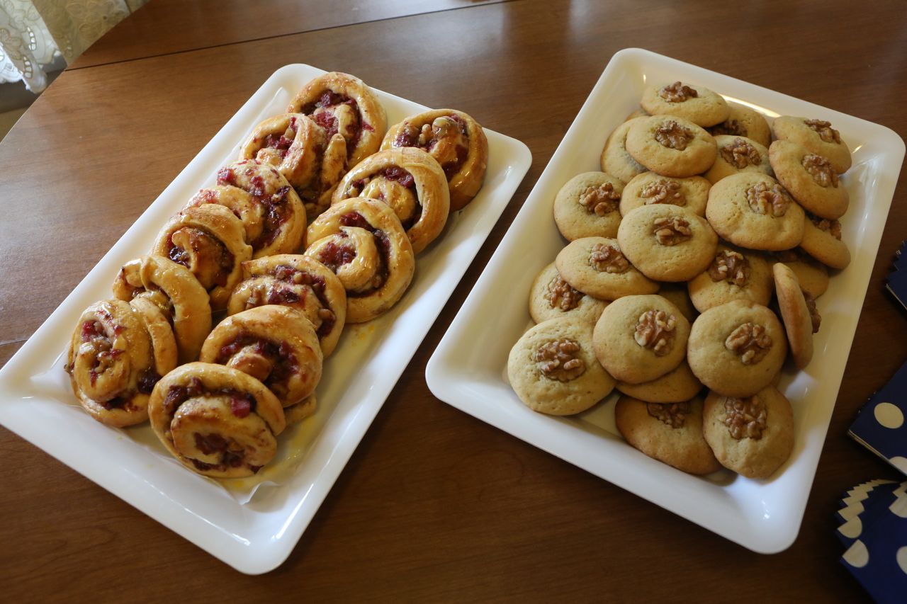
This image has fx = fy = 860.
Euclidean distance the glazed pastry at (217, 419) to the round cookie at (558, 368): 203 mm
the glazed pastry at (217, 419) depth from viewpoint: 497 mm
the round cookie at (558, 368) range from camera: 517 mm
